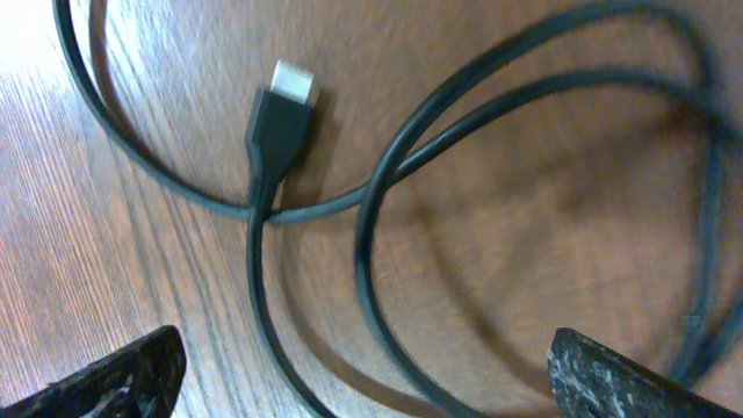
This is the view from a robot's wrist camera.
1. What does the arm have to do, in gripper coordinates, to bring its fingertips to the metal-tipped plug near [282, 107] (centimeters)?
Move the gripper 3.1 cm left, 4.8 cm up and 6.4 cm forward.
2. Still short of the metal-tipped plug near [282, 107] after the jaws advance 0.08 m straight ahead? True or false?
false
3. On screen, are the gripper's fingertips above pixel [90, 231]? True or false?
False.
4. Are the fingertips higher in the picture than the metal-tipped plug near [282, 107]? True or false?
False.
